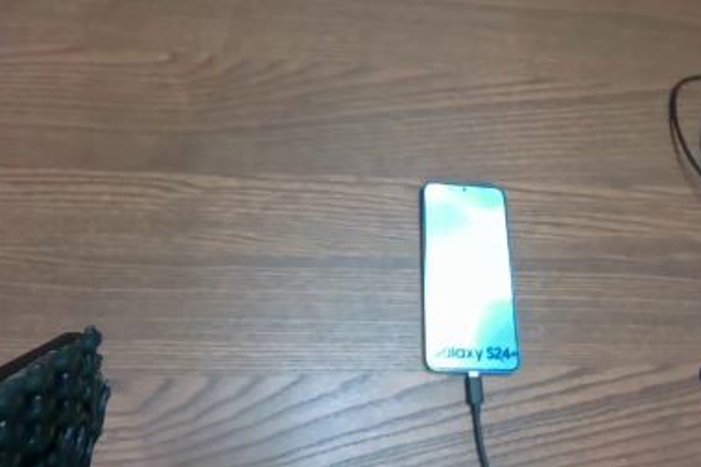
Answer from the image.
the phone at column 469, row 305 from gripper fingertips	404 mm.
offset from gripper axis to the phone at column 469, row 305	Right: 63 mm, down: 249 mm.
